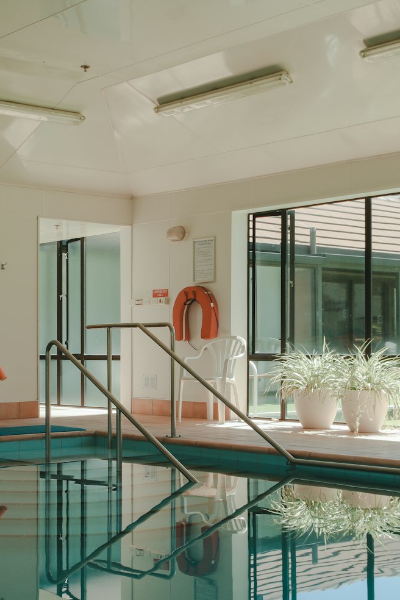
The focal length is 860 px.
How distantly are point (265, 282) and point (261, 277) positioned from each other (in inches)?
2.9

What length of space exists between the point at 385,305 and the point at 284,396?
1221 millimetres

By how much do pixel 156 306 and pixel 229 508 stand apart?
4.71 metres

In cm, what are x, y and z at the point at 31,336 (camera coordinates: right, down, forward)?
(-173, 38, 872)

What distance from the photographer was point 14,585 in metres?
3.23

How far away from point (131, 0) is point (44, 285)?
679cm

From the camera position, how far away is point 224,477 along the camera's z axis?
5924 millimetres

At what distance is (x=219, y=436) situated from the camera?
690 cm

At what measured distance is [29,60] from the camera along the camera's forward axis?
6.36 m

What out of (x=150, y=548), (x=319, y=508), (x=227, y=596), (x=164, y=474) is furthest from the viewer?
(x=164, y=474)

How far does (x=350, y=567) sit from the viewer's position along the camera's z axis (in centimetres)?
350

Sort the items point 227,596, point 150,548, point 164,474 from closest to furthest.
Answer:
point 227,596, point 150,548, point 164,474

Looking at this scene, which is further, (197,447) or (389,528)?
(197,447)

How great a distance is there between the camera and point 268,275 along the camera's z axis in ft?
28.2

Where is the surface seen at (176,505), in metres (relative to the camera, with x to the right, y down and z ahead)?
(-0.13, 1.17, 4.89)

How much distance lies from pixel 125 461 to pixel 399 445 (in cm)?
211

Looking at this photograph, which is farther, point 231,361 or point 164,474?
point 231,361

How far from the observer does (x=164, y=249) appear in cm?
924

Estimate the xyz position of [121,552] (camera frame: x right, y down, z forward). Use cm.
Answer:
(-35, 112, 378)

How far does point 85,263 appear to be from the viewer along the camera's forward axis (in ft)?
36.3

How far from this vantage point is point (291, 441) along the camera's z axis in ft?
21.6

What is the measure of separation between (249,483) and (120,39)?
314 cm

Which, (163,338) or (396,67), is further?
(163,338)
